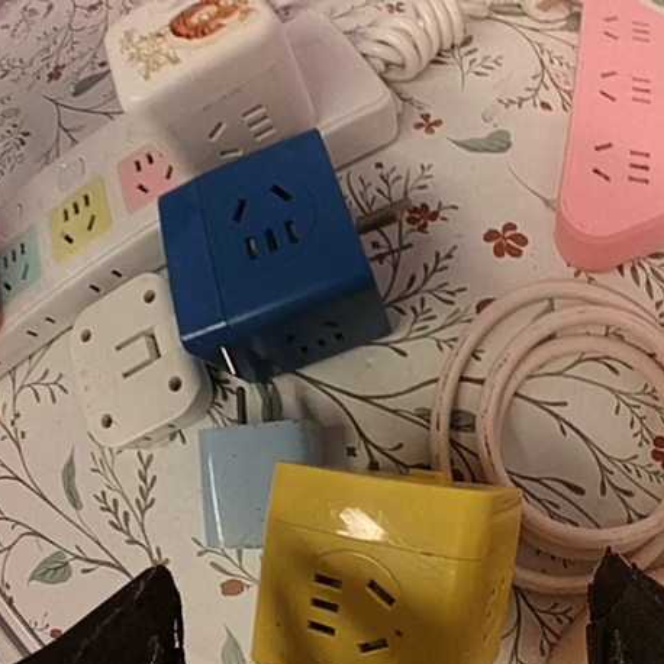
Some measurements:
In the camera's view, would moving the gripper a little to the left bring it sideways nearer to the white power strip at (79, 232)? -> Yes
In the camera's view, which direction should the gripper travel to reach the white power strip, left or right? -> Left
